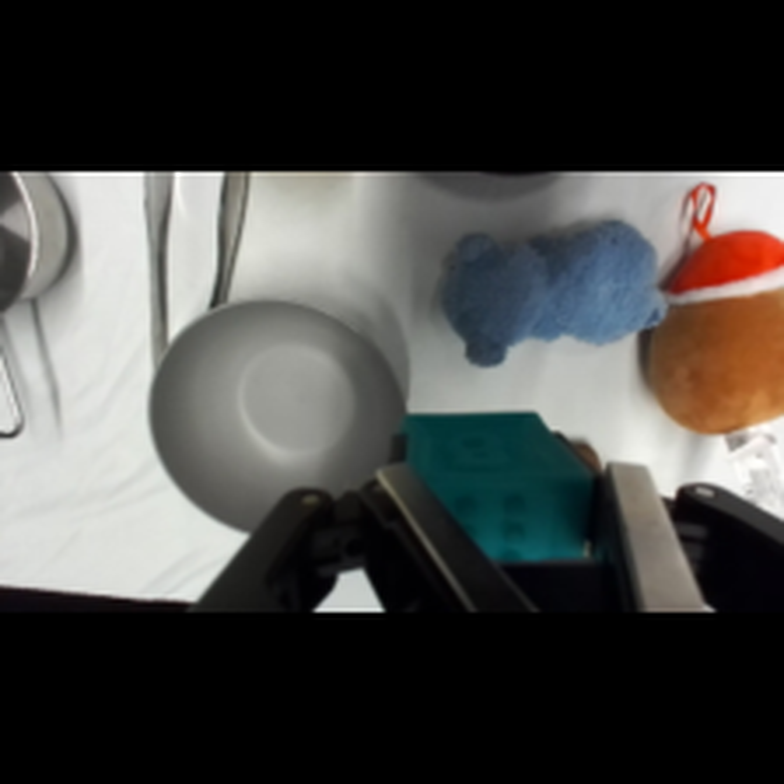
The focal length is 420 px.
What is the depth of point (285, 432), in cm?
34.6
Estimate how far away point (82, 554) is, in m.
0.38
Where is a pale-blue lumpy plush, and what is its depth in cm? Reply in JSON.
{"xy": [596, 288], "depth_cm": 26.7}
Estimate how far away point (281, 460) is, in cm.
34.9
